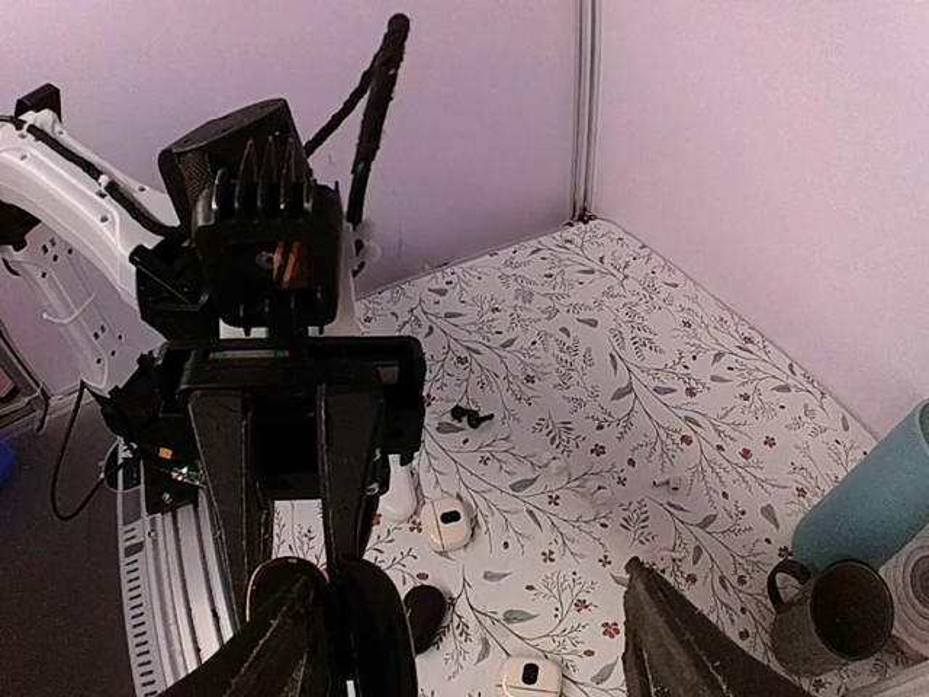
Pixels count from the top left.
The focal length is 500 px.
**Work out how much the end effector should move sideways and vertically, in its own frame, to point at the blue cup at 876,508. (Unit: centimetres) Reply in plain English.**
Go 32.1 centimeters right and 14.9 centimeters down.

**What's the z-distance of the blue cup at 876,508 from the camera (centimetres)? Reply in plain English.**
Approximately 28.1 centimeters.

